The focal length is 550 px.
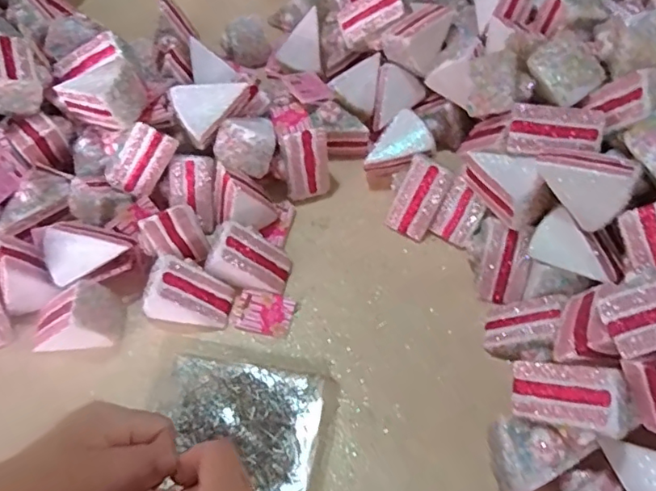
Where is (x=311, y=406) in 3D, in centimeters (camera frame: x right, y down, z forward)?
(-1.7, 16.7, 57.3)

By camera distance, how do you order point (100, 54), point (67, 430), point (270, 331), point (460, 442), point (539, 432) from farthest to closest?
point (100, 54), point (270, 331), point (460, 442), point (539, 432), point (67, 430)

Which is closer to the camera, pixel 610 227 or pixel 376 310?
pixel 610 227

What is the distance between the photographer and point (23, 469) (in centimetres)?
30.7

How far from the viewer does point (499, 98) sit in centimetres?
61.5

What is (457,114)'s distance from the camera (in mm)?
717

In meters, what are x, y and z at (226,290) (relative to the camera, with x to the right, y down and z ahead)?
(-0.116, 0.051, 0.634)

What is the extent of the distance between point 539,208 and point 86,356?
0.516 meters

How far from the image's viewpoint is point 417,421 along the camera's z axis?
1.841ft

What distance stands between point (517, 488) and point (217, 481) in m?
0.296

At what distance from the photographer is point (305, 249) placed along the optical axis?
2.229 feet

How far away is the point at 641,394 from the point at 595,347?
56 millimetres

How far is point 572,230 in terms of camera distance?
557 millimetres

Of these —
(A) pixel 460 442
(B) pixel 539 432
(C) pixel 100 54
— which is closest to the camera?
(B) pixel 539 432

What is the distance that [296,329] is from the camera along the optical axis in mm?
613

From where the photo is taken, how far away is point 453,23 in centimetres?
74.2

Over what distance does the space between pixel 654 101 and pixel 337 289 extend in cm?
38.0

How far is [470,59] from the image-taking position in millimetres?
649

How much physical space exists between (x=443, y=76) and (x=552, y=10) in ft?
0.471

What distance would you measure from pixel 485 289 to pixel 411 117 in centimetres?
22.7

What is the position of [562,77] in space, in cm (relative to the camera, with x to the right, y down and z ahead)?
(25.8, -18.5, 60.7)

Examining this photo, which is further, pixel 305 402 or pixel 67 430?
pixel 305 402

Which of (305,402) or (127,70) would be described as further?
(127,70)
